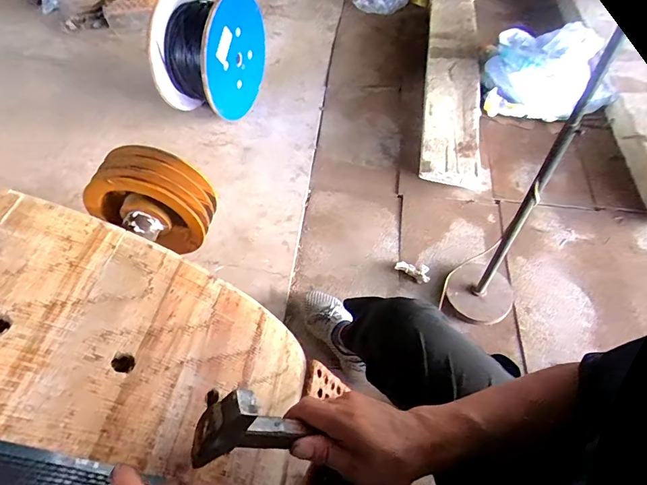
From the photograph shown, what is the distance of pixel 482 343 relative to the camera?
3.358 feet

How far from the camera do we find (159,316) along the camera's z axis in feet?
1.206

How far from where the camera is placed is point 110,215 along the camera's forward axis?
73.3cm

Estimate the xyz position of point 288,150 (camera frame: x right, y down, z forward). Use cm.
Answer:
(-12.7, -33.5, 150.3)

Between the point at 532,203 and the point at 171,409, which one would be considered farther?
the point at 532,203

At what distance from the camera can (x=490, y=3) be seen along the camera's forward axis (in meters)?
2.050

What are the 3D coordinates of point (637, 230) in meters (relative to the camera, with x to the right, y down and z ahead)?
(0.912, -0.036, 1.196)

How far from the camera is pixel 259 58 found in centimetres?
154.4

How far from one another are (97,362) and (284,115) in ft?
4.621

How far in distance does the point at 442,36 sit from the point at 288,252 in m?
1.138

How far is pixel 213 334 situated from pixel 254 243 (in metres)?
0.831

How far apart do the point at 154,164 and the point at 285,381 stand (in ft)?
1.429

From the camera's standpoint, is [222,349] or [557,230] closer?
[222,349]

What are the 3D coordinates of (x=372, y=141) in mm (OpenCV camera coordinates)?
(169, -348, 1425)

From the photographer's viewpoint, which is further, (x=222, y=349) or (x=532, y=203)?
(x=532, y=203)

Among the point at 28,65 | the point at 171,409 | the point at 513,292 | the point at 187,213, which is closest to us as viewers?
the point at 171,409

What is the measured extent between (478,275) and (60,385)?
1008 millimetres

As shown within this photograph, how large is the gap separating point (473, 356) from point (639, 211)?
105.5 cm

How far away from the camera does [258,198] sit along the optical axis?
1.329 m

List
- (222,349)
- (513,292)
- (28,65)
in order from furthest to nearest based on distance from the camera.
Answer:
(28,65) > (513,292) > (222,349)

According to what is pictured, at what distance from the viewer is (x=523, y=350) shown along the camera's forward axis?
1013 mm

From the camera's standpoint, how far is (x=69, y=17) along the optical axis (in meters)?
1.979

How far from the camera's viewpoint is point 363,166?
1.388 meters
